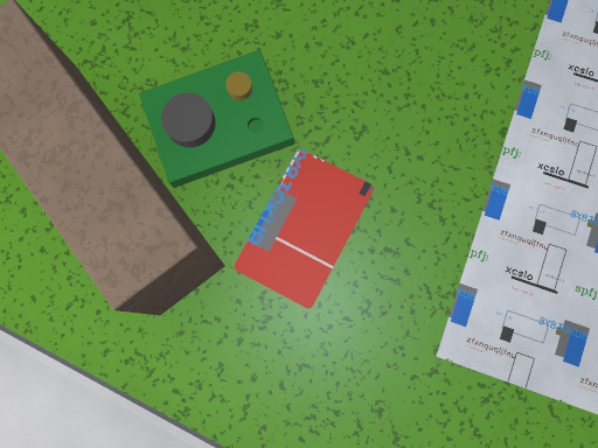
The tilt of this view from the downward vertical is 10°.
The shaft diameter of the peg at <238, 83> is 0.6 inches.
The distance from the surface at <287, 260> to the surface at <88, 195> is 5.0 inches.
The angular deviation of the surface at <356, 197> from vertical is 90°.
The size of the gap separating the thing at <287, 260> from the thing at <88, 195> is 0.2 inches.
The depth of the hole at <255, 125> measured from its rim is 0.2 inches.
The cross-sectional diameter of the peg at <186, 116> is 1.2 inches.
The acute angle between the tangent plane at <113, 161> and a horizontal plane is 0°.
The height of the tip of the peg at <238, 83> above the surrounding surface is 0.3 inches.
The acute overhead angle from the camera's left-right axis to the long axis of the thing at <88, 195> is 53°.
